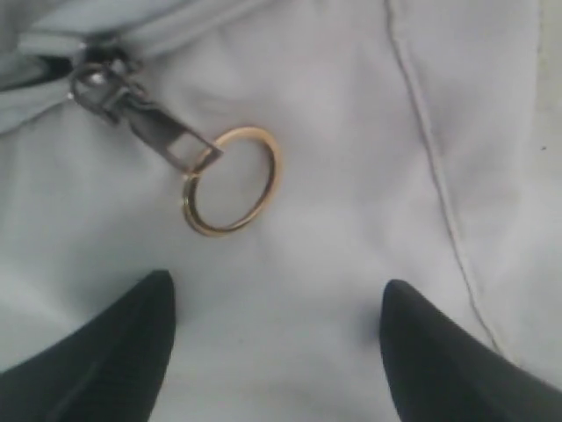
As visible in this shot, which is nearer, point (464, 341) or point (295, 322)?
point (464, 341)

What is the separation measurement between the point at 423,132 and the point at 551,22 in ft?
0.14

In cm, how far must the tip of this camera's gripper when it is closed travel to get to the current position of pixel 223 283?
1.8

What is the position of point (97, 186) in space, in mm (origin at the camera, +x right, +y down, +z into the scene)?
(-47, -1, 111)

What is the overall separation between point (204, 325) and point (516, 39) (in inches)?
4.83

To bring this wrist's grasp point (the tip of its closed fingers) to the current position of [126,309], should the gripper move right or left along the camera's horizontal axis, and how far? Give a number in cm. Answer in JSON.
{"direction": "left", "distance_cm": 3.2}

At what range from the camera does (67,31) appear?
0.10 metres

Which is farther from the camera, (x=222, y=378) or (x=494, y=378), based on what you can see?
(x=222, y=378)

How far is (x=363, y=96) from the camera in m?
0.13

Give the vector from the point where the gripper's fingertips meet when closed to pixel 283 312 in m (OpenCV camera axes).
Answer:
(0.001, 0.005, 0.012)

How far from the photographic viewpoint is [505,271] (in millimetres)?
140

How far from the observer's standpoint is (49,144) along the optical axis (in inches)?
4.22

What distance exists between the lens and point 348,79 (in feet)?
0.42

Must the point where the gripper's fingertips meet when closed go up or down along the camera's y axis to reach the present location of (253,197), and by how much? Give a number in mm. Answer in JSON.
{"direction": "up", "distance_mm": 31}

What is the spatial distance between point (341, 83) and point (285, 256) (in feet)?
0.17

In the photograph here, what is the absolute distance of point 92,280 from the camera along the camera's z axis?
0.12 metres

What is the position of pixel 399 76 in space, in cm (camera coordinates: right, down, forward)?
(3.6, -3.4, 12.9)

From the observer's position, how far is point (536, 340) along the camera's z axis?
0.460 ft

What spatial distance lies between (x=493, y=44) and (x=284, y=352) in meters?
0.11

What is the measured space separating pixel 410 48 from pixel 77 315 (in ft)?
0.39

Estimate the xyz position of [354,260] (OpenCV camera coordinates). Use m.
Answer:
(0.023, 0.021, 0.134)

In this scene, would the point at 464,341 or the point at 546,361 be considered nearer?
the point at 464,341

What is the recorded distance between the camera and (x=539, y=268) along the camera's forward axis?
13.9 cm

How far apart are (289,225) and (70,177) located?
0.06 metres

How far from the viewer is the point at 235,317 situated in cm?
13.0
